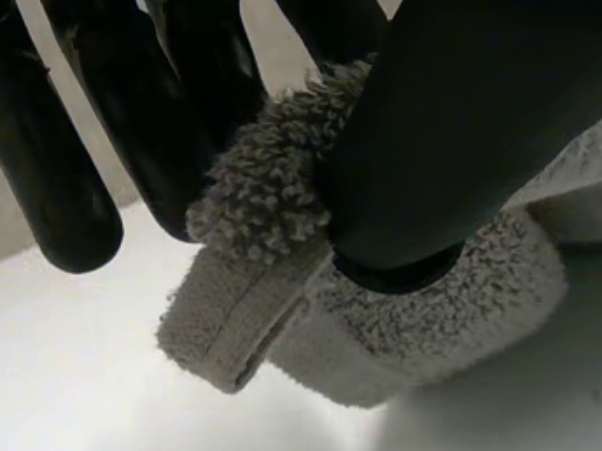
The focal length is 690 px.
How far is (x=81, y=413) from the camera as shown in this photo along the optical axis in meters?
0.333

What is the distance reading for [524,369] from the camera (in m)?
0.257

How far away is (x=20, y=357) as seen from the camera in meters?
0.420

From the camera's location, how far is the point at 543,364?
0.257 m

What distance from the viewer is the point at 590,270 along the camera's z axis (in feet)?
0.993

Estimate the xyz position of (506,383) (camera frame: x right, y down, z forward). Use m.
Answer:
(0.075, 0.058, 0.253)

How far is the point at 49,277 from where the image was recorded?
0.552 meters

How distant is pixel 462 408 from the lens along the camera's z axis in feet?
0.817

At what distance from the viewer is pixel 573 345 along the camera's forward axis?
0.262 m

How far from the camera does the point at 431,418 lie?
25.0 centimetres

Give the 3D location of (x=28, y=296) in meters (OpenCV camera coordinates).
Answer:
(-0.213, 0.056, 0.527)

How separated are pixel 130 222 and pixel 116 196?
7.4 cm

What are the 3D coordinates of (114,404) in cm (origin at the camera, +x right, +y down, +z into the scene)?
(-9.1, 8.8, 33.0)
